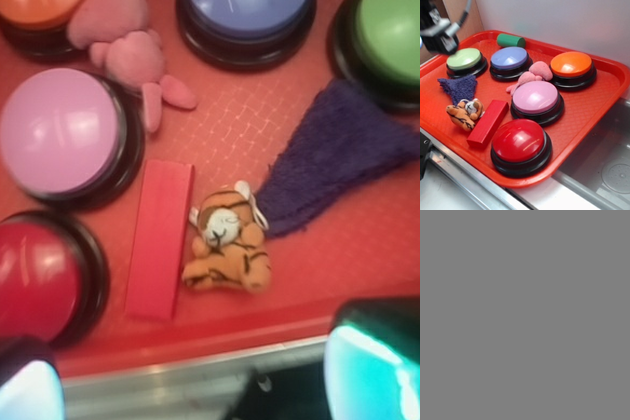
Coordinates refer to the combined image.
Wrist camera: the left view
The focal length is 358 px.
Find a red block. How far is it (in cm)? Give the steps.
Position in the image: (159, 239)
Opposite edges: (148, 319), (170, 161)
Size in pixels = sqrt((170 - 148)^2 + (319 - 161)^2) = 160 px
Physical size ≈ 9.1 cm
Distance = focal length * physical size / size in pixels = 358 * 9.1 / 160 = 20.4 cm
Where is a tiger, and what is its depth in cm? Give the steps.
Position in the image: (226, 255)
Opposite edges: (226, 288), (229, 188)
Size in pixels = sqrt((229 - 226)^2 + (288 - 188)^2) = 100 px
Physical size ≈ 5.4 cm
Distance = focal length * physical size / size in pixels = 358 * 5.4 / 100 = 19.3 cm
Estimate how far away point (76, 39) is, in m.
0.197
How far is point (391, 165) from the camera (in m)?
0.194
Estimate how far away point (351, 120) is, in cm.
19.4
